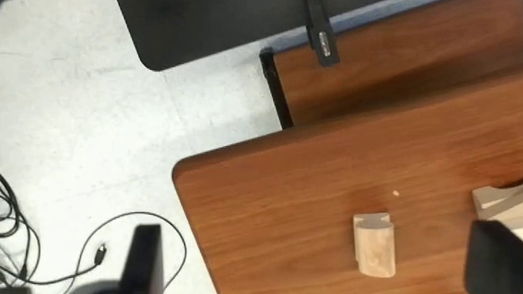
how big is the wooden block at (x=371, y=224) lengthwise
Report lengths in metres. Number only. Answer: 0.057
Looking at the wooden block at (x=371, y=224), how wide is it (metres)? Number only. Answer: 0.034
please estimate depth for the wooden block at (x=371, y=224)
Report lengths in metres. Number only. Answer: 0.511
